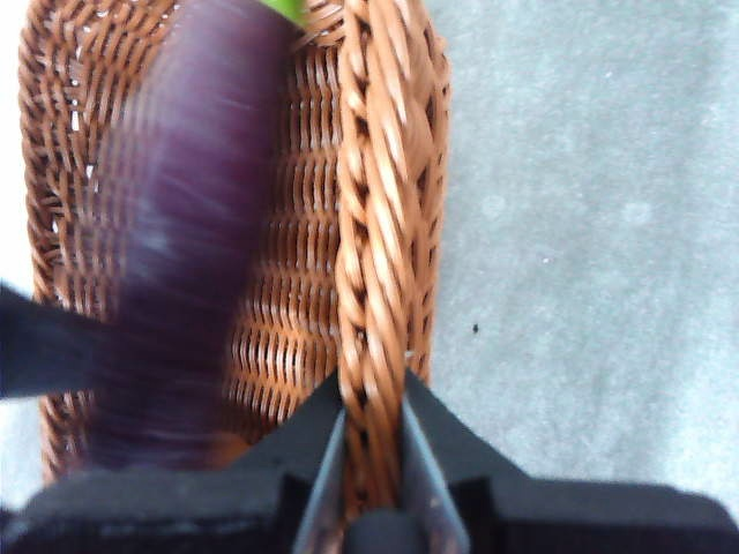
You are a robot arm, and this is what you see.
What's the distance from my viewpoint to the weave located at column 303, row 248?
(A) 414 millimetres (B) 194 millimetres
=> B
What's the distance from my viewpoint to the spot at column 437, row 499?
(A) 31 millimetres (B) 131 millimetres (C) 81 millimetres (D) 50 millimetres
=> C
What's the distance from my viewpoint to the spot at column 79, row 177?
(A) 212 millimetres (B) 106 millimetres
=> A
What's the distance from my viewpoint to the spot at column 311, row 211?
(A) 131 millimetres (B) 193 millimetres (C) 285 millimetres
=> B
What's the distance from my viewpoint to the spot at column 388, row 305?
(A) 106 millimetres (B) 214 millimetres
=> A
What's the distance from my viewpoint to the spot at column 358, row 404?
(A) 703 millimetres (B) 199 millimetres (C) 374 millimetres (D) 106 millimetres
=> D
